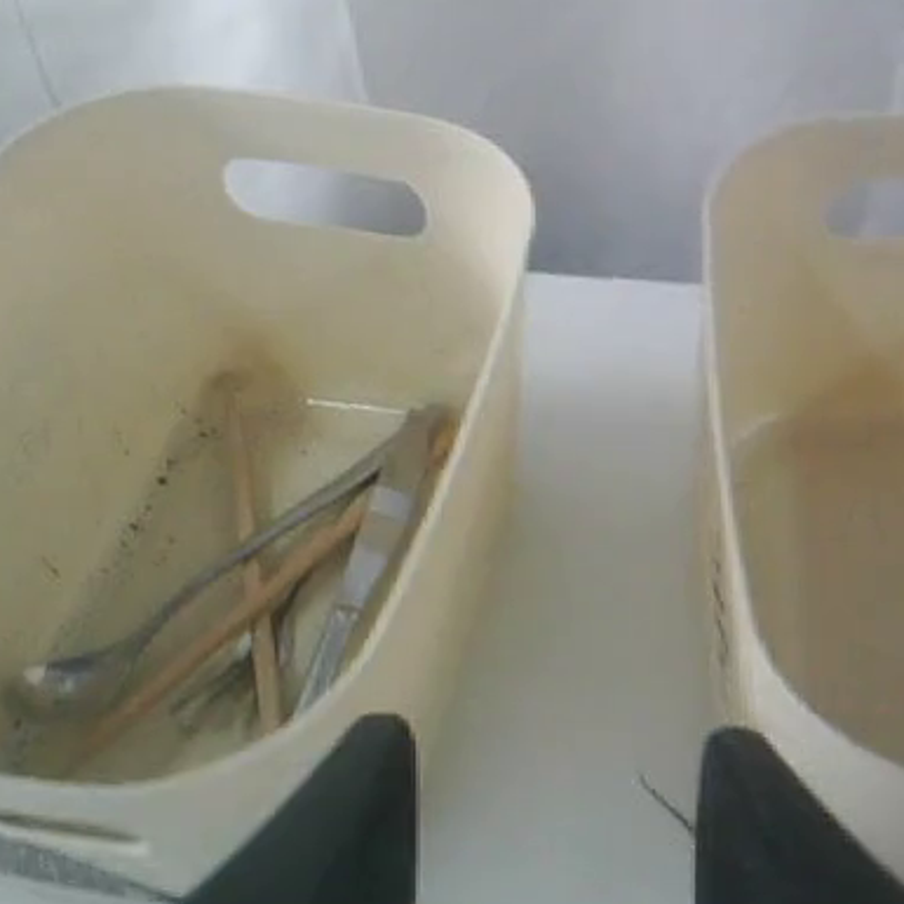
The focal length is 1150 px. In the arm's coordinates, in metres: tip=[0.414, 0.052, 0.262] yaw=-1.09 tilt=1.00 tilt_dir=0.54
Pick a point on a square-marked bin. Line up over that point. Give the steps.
Square-marked bin: pixel (24, 456)
Where the gripper would land: below the picture
Gap right in the picture ~ -0.199 m
Gap up in the picture ~ 0.206 m
Picture right, in the arm's axes = (cos(yaw), sin(yaw)) = (cos(-1.09), sin(-1.09)) = (0.462, -0.887)
Picture up, in the arm's axes = (-sin(yaw), cos(yaw)) = (0.887, 0.462)
Move = gap right * picture right + gap up * picture up = -0.199 * (0.462, -0.887) + 0.206 * (0.887, 0.462) = (0.091, 0.272) m
Target = tip + move = (0.414, 0.052) + (0.091, 0.272) = (0.505, 0.324) m
Distance to move = sqrt(0.091**2 + 0.272**2) = 0.287 m
Lined up before moving (within 0.02 m)? 0.287 >= 0.02, so no
